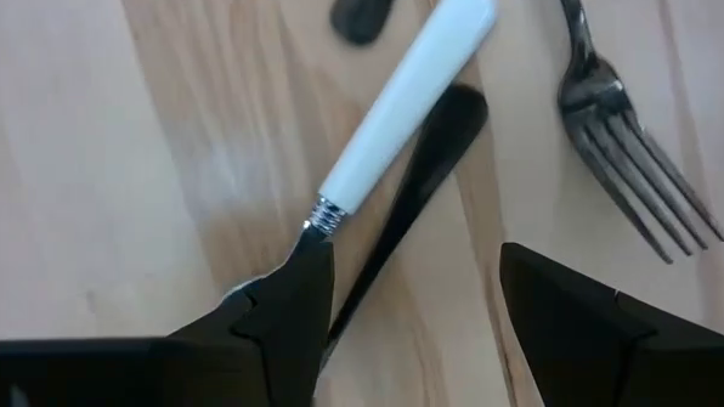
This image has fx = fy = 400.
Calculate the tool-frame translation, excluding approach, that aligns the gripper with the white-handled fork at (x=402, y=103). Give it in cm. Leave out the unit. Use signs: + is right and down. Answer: (-0.4, -3.9)
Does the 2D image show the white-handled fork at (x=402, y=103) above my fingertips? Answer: yes
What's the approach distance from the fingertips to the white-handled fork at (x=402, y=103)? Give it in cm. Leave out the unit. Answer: 3.2
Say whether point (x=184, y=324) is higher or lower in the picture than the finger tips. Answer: lower
